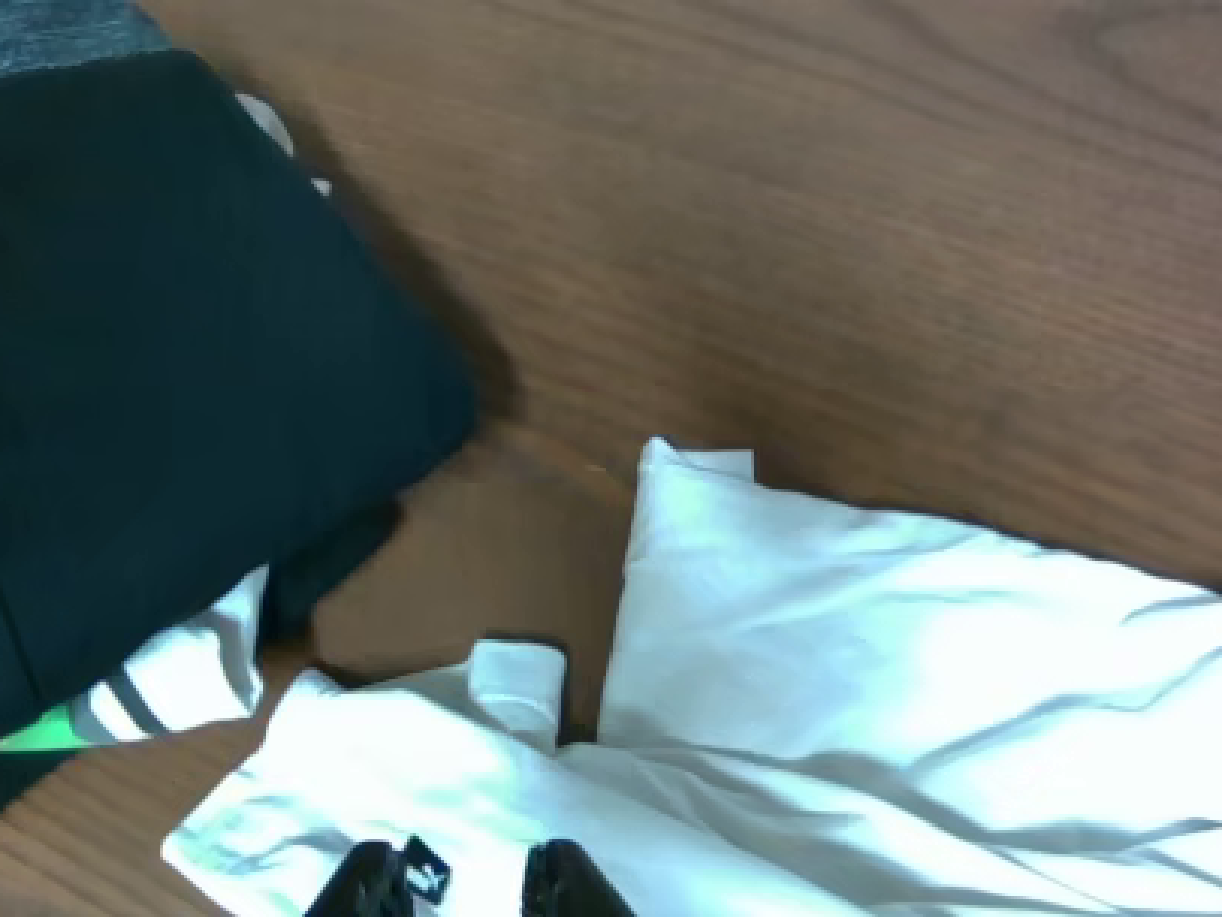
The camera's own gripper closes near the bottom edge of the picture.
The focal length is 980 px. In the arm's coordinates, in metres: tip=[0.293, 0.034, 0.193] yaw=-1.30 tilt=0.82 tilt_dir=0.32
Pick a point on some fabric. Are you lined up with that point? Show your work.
Fabric: pixel (16, 375)
Where the gripper would land if it went straight down: (493, 910)
Offset right in the picture ≈ -0.114 m
Offset up in the picture ≈ 0.118 m
Picture right, in the arm's axes = (cos(yaw), sin(yaw)) = (cos(-1.30), sin(-1.30)) = (0.267, -0.964)
Picture up, in the arm's axes = (-sin(yaw), cos(yaw)) = (0.964, 0.267)
Move = offset right × picture right + offset up × picture up = -0.114 × (0.267, -0.964) + 0.118 × (0.964, 0.267) = (0.083, 0.141) m
Target = tip + move = (0.293, 0.034) + (0.083, 0.141) = (0.376, 0.175) m
Length of the move = √(0.083² + 0.141²) = 0.164 m
Lined up (within 0.02 m)? 0.164 ≥ 0.02, so no
